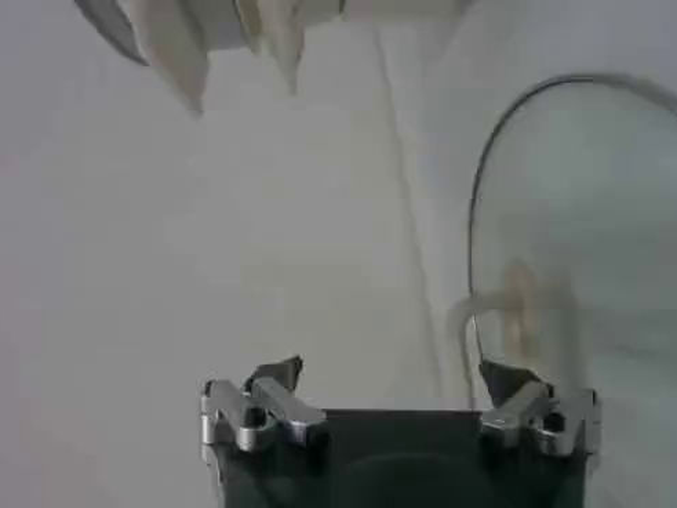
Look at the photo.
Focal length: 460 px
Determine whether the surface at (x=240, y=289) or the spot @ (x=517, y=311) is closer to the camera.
The spot @ (x=517, y=311)
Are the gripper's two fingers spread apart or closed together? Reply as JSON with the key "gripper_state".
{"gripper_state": "spread apart"}
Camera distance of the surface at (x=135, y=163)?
56.5 cm
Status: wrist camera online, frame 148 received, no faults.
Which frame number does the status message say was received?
Frame 148
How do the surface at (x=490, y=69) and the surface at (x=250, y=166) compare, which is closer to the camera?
The surface at (x=490, y=69)
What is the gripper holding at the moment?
The gripper doesn't appear to be holding anything between its fingers.
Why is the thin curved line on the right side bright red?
It isn't red; it's dark grey.
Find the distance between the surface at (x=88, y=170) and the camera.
56.3 cm
